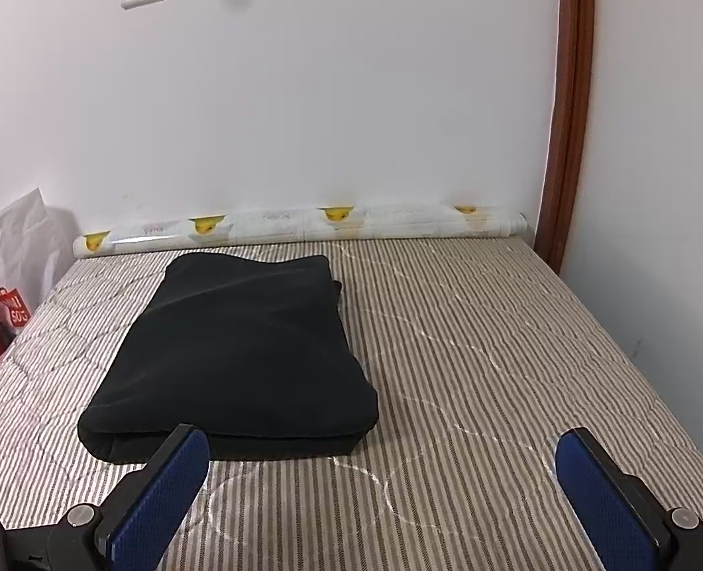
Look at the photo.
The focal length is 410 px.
Question: Check whether the point at (588, 179) lies at a greater depth than the garment at (241, 350). Answer yes or no.
Answer: yes

Question: Check whether the point at (277, 473) lies at a greater depth than the point at (537, 357). Answer yes or no.
Answer: no

Question: Check whether the point at (401, 420) lies at a greater depth than the point at (87, 186). Answer yes or no.
Answer: no

Question: What's the spatial distance between the point at (537, 357) and the garment at (241, 350)? (Unit: inches)
Answer: 13.1

Question: camera to the point at (169, 246) distance pls
(Unit: inches)
Answer: 28.0

